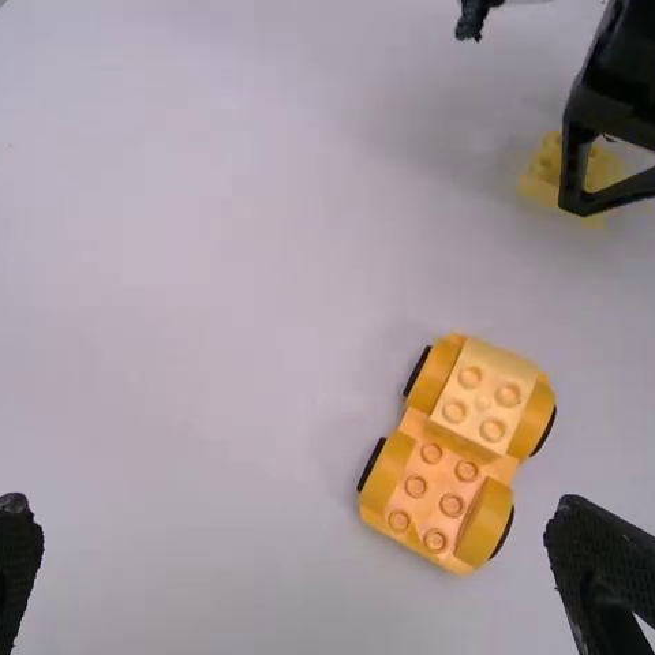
[request] How far ahead of the fingertips, along the approach axis, is the yellow block at (542, 175)? (in cm) Digits only.
[reply] 21.8
[request] How far is the yellow block at (542, 175) displaced vertically from the end effector's aim, in the end effector frame? (in cm) Digits only. Count up as positive.
[reply] +2.4
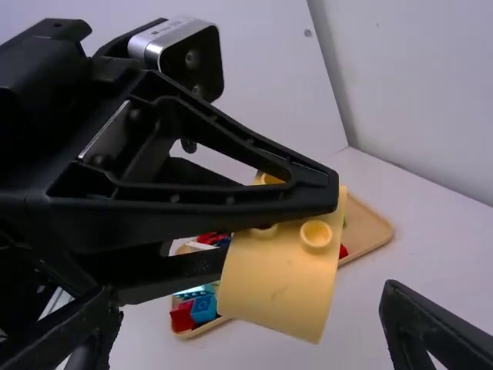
[request] How far is the yellow block at (283, 274) displaced vertically from the end effector's aim, in the end effector frame? (in cm) Digits only. Count up as positive.
[reply] +1.3
